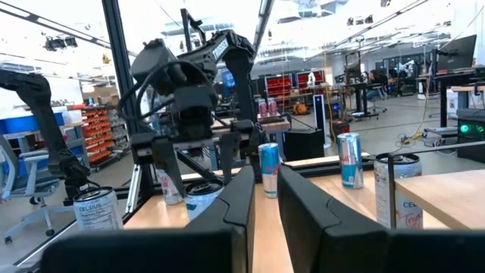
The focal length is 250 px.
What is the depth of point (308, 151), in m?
2.97
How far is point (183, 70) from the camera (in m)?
0.38
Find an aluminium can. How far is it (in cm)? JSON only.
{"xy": [172, 196], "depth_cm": 67.1}
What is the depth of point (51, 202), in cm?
306.8
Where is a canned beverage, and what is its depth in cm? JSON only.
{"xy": [349, 139], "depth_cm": 60.0}
